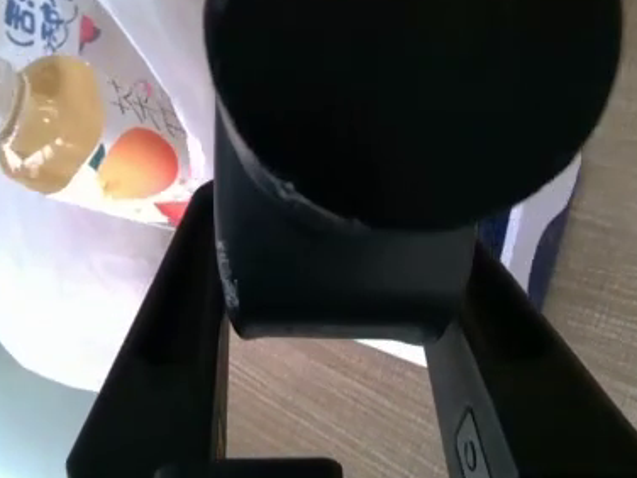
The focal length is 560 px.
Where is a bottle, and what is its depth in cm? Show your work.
Position in the image: (87, 138)
Opposite edges: (42, 193), (86, 63)
Span in the image = sqrt((86 - 42)^2 + (193 - 63)^2) = 137 px
Physical span: about 6.4 cm
Distance = focal length * physical span / span in the image = 560 * 6.4 / 137 = 26.2 cm
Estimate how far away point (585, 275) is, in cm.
23.2
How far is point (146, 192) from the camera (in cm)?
28.2
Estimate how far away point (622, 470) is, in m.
0.067
